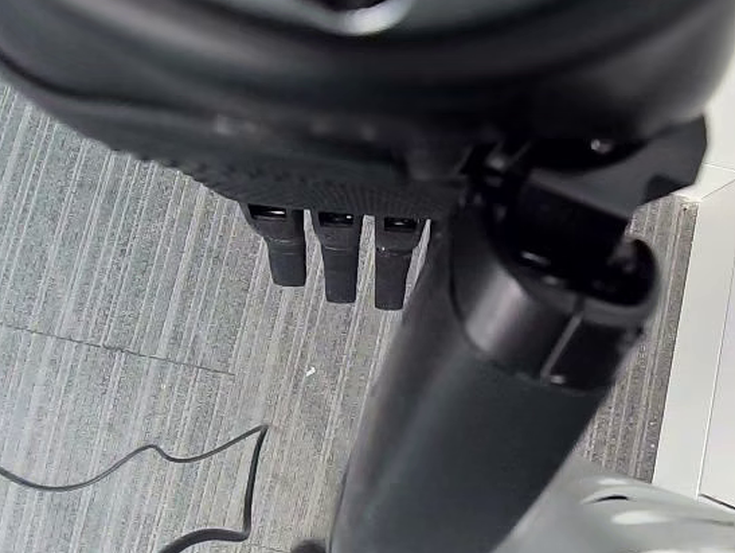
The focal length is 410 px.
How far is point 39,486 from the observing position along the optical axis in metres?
0.646

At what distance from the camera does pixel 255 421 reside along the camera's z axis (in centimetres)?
63.5

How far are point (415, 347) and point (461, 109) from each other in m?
0.034

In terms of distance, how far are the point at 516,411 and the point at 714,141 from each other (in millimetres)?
627

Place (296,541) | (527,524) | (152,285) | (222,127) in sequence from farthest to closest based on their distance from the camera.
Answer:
(152,285) → (296,541) → (527,524) → (222,127)

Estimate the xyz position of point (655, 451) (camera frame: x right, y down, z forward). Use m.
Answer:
(0.424, 0.258, 0.554)

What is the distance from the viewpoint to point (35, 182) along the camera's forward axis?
742 millimetres

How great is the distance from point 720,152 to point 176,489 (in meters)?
0.894

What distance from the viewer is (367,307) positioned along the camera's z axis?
0.644 metres

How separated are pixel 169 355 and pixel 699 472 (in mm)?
765

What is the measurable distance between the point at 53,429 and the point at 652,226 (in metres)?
0.980

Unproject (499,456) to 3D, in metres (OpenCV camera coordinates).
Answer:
(0.021, 0.029, 0.062)

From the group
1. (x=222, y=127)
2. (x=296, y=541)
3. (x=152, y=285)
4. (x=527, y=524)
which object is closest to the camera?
(x=222, y=127)

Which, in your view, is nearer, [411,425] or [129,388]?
[411,425]

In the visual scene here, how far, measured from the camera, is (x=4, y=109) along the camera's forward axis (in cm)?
77.4

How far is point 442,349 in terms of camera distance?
0.058 meters

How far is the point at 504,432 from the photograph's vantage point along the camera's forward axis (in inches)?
2.34

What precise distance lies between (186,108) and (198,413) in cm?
68.1

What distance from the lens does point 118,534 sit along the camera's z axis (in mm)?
620

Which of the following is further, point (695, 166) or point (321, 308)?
point (321, 308)

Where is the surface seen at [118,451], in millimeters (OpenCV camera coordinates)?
(-376, 267, 648)

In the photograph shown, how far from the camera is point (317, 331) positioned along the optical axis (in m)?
0.648

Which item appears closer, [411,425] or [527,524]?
[411,425]
